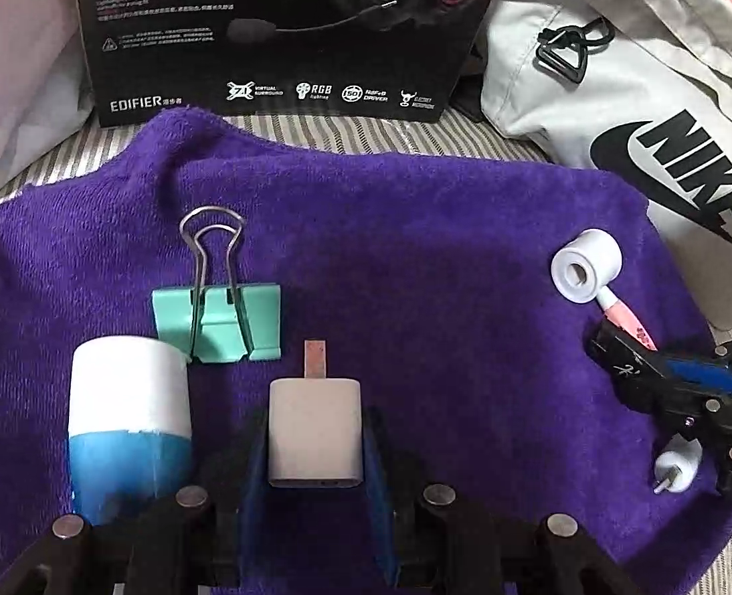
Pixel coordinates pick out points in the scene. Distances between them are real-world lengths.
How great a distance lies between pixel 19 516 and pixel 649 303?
300 mm

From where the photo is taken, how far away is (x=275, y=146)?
15.5cm

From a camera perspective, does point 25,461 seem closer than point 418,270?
Yes

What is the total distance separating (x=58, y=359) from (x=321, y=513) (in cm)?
10.3

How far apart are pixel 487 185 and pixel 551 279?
0.193ft

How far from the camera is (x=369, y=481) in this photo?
0.315 feet

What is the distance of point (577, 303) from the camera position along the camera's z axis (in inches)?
7.56

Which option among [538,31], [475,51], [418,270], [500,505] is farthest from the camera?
[475,51]

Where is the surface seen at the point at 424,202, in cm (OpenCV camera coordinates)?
(2.6, -4.1, 17.3)

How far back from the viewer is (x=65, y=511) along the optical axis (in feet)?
0.29

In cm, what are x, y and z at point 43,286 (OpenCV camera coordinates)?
(-11.4, -0.5, 11.3)

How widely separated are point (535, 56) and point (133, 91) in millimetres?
229

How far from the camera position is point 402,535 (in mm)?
71

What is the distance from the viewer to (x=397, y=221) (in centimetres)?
17.4

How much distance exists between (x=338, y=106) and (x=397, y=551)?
0.733 ft

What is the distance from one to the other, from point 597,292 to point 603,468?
0.08 m

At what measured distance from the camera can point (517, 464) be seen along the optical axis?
0.463ft

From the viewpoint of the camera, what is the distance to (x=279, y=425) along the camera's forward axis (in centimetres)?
10.3

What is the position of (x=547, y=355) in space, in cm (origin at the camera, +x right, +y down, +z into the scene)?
(8.2, 2.5, 17.1)

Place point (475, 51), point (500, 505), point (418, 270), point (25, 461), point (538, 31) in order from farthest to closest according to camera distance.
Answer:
point (475, 51) > point (538, 31) > point (418, 270) > point (500, 505) > point (25, 461)

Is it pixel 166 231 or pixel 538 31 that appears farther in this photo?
pixel 538 31

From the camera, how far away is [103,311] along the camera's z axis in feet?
0.41

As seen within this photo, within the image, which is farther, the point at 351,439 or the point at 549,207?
the point at 549,207
